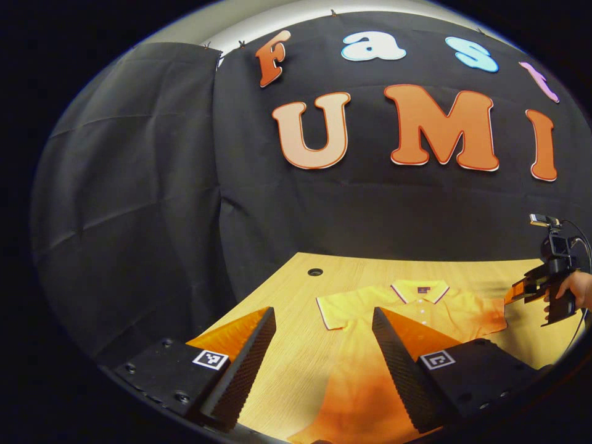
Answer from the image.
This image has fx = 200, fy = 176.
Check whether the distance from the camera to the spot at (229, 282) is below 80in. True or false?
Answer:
True
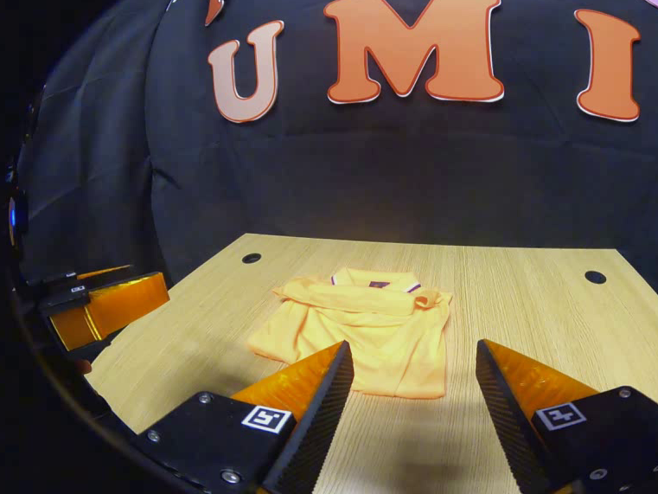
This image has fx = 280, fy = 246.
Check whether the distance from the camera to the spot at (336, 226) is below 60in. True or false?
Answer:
True
